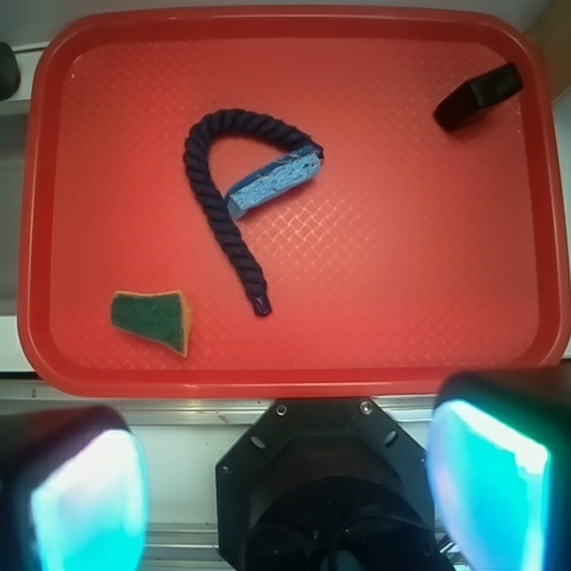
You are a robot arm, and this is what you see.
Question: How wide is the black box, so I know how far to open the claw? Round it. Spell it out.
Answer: one inch

